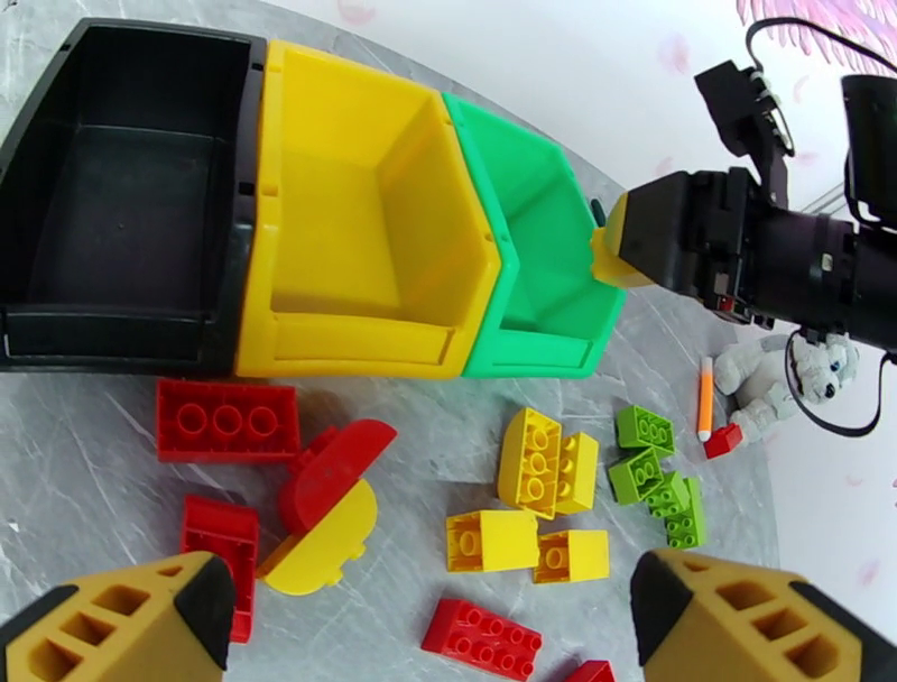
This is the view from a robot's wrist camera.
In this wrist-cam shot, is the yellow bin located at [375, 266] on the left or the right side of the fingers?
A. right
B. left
B
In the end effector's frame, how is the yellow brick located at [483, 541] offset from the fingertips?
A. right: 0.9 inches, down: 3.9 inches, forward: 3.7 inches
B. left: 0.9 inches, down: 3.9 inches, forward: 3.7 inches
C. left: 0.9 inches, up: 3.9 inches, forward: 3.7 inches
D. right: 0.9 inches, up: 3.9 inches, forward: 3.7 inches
A
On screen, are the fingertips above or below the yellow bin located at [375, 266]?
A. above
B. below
B
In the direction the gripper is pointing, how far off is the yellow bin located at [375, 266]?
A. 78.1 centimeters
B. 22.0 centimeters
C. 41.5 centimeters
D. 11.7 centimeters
B
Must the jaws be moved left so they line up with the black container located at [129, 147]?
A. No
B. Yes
B
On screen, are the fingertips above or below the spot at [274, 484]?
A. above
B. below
B
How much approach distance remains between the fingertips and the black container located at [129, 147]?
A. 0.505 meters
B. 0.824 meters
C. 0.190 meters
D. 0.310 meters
C
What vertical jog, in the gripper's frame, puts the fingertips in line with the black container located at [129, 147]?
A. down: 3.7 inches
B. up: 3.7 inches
B
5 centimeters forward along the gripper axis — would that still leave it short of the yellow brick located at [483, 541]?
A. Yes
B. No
A
